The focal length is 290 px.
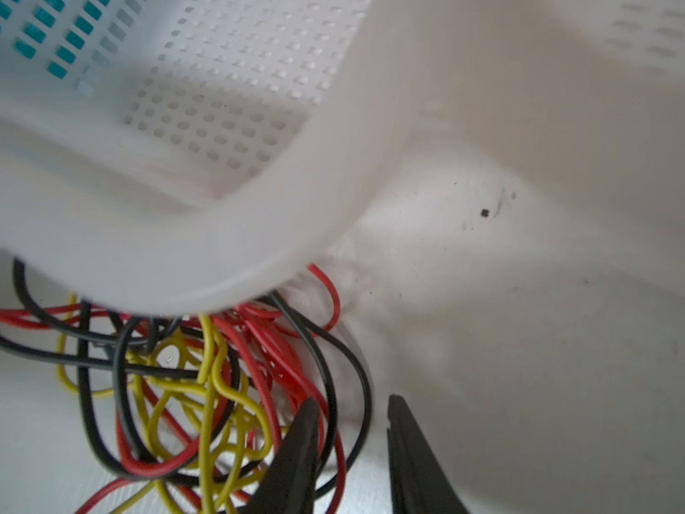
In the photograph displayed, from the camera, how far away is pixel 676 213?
10.4cm

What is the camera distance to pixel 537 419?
4.36 inches

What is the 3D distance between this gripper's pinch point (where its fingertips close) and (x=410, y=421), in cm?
2.2

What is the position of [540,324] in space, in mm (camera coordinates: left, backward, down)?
(-81, -116, 26)

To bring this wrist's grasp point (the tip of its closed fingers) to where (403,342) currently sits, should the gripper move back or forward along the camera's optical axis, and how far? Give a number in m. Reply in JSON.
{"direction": "forward", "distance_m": 0.033}

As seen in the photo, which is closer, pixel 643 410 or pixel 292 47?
pixel 643 410

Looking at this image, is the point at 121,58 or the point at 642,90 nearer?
the point at 642,90

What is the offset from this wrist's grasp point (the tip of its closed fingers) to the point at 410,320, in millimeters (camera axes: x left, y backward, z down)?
(-29, -34, -21)

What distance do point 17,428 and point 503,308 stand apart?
0.270 meters

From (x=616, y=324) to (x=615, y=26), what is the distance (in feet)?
0.413

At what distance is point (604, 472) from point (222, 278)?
14.6 centimetres

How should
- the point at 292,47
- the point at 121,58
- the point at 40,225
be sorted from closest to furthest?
the point at 40,225 → the point at 292,47 → the point at 121,58

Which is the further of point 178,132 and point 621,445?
point 178,132

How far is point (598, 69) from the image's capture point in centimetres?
12.2

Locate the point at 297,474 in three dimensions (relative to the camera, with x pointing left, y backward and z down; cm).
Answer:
(1.0, -6.6, 4.6)

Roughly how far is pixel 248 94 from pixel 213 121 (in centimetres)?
2.6

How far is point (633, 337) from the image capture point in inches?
4.23

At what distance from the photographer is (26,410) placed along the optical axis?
0.176m

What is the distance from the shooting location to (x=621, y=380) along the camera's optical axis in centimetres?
10.6

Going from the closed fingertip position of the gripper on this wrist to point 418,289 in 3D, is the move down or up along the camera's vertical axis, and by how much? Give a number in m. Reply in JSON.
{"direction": "up", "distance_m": 0.034}

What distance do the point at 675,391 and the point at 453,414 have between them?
7.9 centimetres

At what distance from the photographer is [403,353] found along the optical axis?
128mm

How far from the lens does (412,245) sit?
136 millimetres

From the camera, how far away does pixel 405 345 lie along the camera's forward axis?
129 millimetres

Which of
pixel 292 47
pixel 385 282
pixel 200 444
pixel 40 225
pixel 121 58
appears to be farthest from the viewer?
pixel 121 58

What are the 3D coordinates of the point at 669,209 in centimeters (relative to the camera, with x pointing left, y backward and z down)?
(-12.5, -10.5, -1.7)

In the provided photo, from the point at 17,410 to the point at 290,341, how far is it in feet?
0.577
